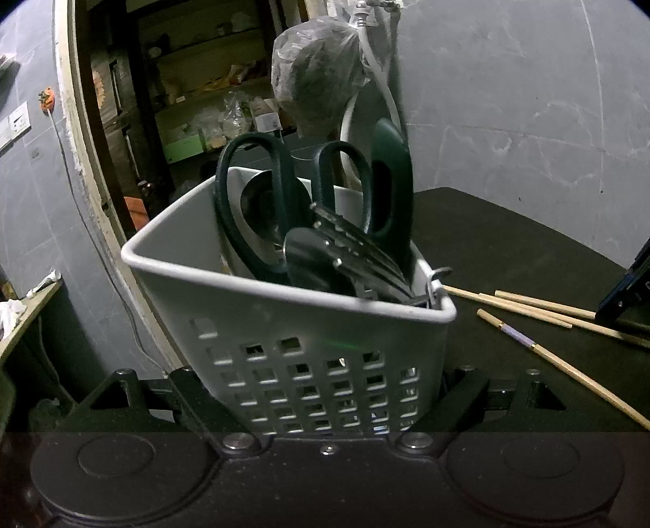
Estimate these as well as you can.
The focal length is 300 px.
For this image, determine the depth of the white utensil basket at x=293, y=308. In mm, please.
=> 67 millimetres
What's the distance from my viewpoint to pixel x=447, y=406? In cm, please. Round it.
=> 7 centimetres
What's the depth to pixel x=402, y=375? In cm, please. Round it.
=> 9 centimetres
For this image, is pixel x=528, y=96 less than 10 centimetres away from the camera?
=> no
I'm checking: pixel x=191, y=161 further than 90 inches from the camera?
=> no
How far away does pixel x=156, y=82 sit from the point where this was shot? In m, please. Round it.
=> 1.44 metres
